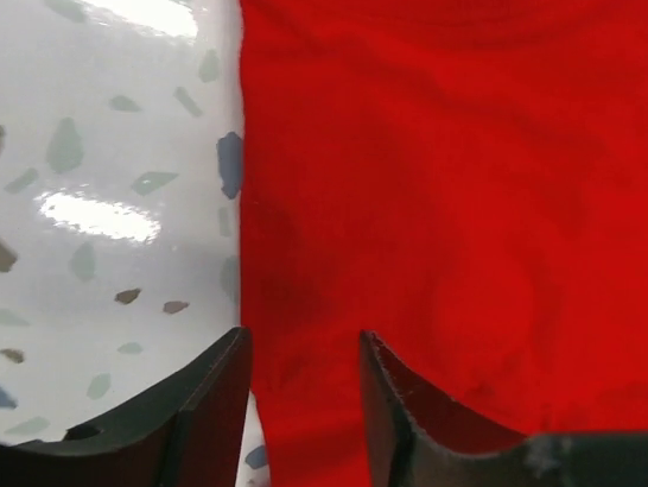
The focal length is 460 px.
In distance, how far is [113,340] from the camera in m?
0.17

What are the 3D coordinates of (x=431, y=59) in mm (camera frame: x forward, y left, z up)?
(157, -36, 61)

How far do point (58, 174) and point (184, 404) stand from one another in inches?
3.92

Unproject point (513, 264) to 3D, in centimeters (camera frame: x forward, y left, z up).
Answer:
(18.7, -7.7, -0.9)

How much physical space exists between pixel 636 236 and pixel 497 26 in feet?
0.36

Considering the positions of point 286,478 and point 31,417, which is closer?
point 31,417

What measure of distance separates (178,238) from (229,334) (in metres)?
0.04

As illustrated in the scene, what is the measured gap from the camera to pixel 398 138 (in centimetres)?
16.3

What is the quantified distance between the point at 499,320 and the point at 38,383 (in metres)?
0.18

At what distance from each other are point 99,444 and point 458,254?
14.8 centimetres

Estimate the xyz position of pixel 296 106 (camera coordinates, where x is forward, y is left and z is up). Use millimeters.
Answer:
(153, 9, 45)

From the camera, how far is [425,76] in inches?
6.22

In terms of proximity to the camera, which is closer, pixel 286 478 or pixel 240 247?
pixel 240 247

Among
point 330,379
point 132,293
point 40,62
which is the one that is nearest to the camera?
point 40,62

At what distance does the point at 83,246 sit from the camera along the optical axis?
0.508ft

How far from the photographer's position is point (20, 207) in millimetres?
147

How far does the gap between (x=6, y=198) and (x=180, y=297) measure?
0.205ft

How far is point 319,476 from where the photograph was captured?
0.659ft

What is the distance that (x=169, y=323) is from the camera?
169mm

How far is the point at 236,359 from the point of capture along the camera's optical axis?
0.380 ft

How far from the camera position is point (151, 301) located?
0.17m

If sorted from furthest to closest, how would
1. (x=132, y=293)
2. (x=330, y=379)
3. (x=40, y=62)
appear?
(x=330, y=379) > (x=132, y=293) > (x=40, y=62)
